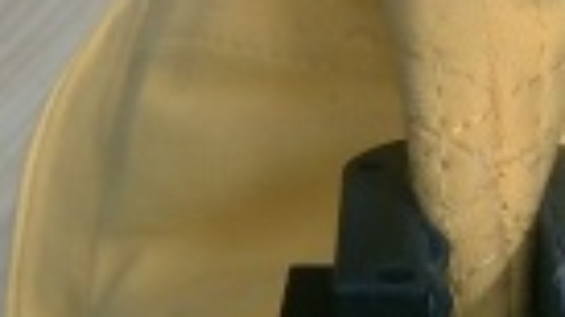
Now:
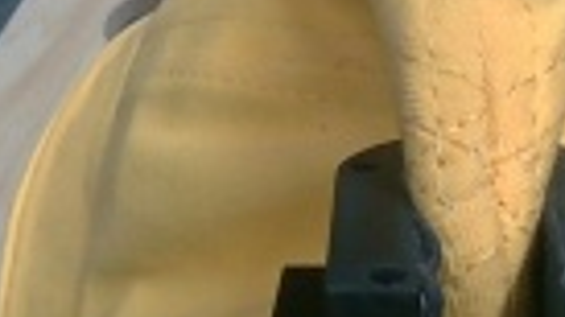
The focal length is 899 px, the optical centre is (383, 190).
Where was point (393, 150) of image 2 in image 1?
moved
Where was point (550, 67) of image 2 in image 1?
moved
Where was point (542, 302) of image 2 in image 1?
on the gripper
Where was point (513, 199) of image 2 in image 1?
moved
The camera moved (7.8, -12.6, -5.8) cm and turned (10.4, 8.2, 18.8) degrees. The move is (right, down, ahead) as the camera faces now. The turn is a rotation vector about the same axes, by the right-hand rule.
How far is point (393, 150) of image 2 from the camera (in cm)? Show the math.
Match in image 1: it moved, so can't triangulate
Depth ≈ 11.5 cm
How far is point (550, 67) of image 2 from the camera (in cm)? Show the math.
Match in image 1: it moved, so can't triangulate
Depth ≈ 10.0 cm
